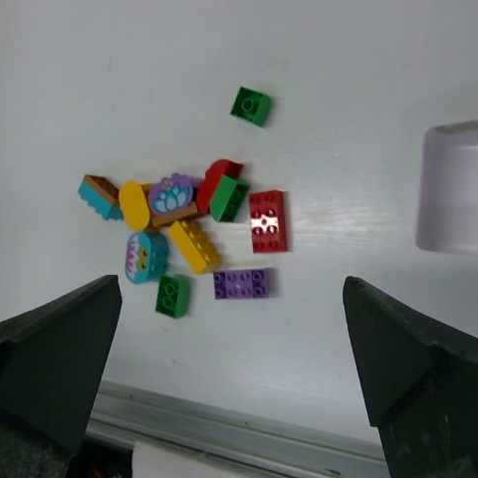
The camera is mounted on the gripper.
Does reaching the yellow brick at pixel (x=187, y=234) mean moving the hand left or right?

left

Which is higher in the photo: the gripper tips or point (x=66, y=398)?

the gripper tips

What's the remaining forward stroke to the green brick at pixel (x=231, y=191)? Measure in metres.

0.215 metres

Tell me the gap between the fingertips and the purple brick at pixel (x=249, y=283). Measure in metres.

0.262 metres

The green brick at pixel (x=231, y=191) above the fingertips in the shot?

yes

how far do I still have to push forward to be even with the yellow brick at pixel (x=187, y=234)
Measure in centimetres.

19.8 centimetres

